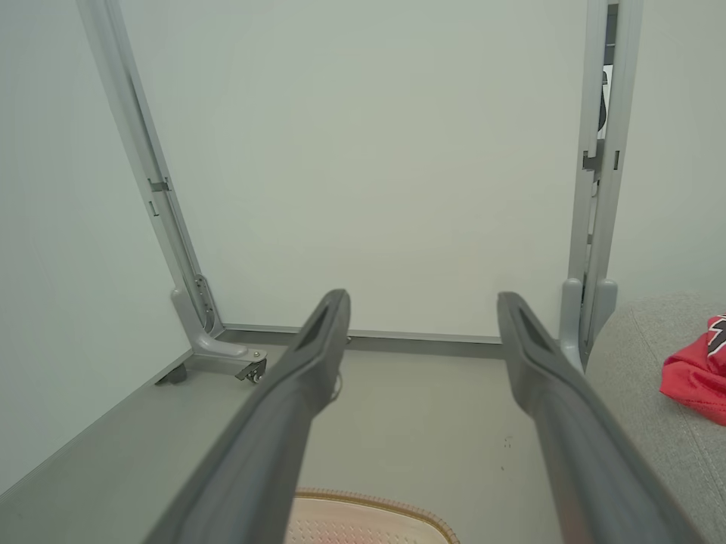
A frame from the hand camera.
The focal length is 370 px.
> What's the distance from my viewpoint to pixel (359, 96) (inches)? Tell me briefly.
Pixel (359, 96) sits 29.6in from the camera.
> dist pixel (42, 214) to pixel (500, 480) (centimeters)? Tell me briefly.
Pixel (42, 214) and pixel (500, 480) sit about 93.7cm from each other.
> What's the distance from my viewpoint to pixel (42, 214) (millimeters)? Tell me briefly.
In camera coordinates, pixel (42, 214) has a depth of 713mm.
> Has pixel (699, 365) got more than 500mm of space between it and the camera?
no
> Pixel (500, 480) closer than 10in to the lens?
no
